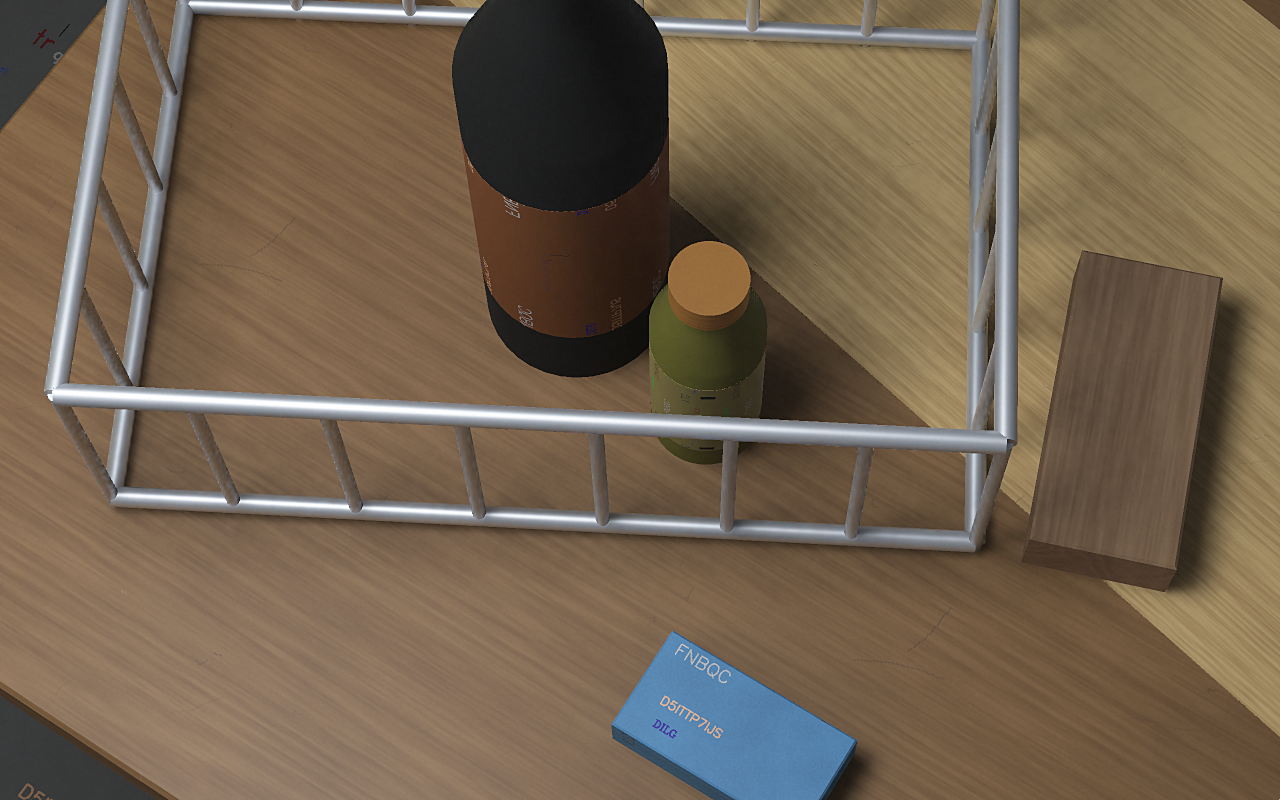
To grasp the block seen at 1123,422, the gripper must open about 0.058 m.
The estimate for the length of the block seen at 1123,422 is 0.131 m.
